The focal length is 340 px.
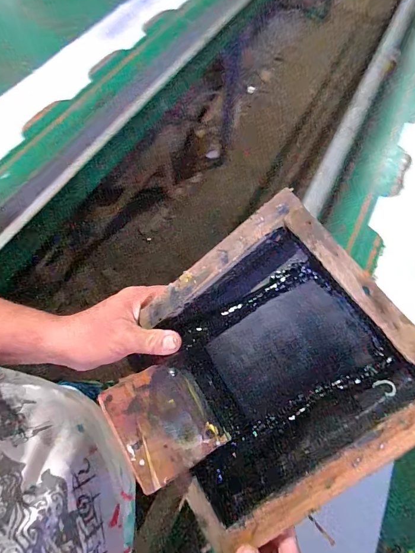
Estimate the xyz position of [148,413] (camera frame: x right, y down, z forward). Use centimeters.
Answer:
(-5.8, 13.5, 32.7)

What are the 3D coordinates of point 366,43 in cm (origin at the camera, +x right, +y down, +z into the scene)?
(98.4, -144.4, 210.8)

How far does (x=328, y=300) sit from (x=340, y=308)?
14 millimetres

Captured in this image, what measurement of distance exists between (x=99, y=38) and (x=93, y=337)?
0.931 m

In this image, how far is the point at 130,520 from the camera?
39.5 centimetres

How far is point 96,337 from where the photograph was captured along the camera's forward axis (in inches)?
13.29

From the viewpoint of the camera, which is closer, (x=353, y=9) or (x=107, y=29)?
(x=107, y=29)

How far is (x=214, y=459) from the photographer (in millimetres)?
332

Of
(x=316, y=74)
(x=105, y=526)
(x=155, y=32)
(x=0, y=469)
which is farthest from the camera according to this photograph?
(x=316, y=74)

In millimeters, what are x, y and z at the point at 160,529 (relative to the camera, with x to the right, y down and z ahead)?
(-62, 331, 435)

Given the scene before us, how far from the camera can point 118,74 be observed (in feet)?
2.776

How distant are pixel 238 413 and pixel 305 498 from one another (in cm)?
9.4

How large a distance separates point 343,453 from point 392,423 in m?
0.047

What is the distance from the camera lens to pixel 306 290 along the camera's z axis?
352 millimetres

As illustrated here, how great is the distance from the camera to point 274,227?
1.085ft

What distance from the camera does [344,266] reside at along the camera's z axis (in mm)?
299

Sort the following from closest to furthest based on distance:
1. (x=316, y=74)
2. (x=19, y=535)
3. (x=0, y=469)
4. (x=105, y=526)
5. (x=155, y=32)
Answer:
1. (x=19, y=535)
2. (x=0, y=469)
3. (x=105, y=526)
4. (x=155, y=32)
5. (x=316, y=74)

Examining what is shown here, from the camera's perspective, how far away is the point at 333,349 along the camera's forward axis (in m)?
0.339

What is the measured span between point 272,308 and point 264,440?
13.2 cm

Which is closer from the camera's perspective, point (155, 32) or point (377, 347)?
point (377, 347)

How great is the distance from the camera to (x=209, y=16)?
3.230ft

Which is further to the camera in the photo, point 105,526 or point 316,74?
point 316,74

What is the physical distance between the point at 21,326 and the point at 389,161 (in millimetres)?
819
